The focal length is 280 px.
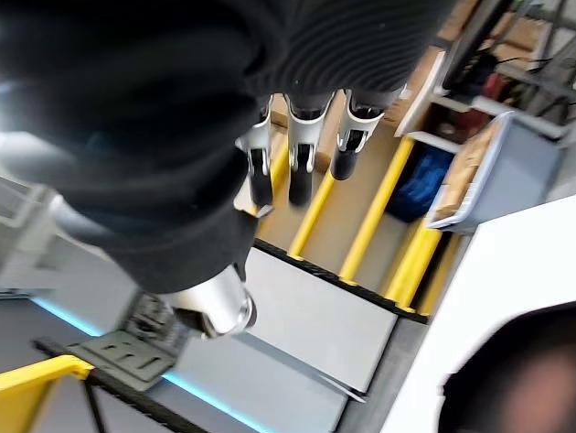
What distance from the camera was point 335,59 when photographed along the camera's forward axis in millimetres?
56

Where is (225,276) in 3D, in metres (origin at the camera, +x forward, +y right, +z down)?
(0.094, -0.022, 0.021)

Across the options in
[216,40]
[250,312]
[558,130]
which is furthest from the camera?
[558,130]

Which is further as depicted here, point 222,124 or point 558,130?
point 558,130

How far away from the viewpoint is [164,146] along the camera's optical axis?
0.150 feet

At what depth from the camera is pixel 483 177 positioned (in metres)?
1.13

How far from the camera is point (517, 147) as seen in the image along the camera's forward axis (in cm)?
114.3

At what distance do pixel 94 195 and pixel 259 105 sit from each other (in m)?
0.04

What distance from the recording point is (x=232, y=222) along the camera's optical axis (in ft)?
0.25

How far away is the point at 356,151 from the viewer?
0.15 m

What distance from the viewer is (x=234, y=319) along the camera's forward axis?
0.380 feet

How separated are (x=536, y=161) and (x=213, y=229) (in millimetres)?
1478

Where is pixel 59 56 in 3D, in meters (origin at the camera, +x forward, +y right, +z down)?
(0.033, -0.028, -0.019)

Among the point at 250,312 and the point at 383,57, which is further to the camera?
the point at 250,312

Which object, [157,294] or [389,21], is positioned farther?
[157,294]

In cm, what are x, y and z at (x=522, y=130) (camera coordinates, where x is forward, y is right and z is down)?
(115.0, 94.5, -34.5)

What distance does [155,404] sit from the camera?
728 mm

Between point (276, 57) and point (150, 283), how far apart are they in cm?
6.5

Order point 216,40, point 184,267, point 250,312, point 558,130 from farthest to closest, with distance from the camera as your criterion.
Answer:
point 558,130 > point 250,312 > point 184,267 > point 216,40

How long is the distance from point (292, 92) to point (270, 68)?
1.2 cm

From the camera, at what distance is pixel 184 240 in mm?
64

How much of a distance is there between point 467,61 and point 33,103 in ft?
4.62

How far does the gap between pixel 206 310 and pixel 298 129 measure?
8.9 centimetres
